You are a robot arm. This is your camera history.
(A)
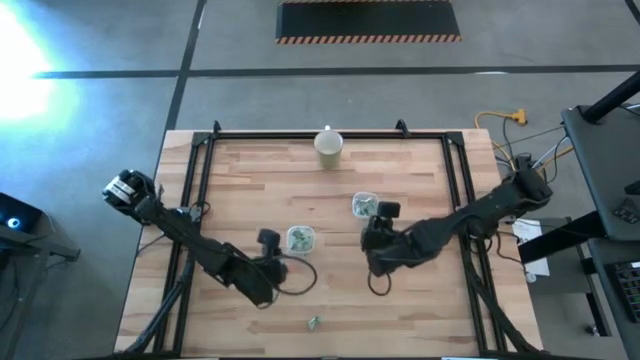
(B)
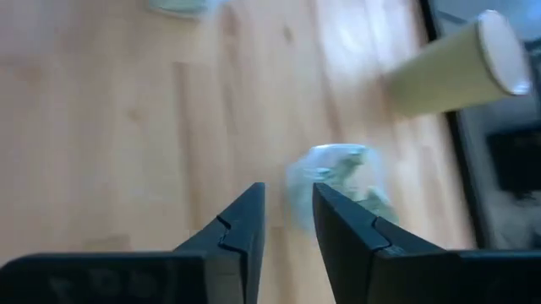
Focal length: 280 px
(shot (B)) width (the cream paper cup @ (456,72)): 8.3 centimeters
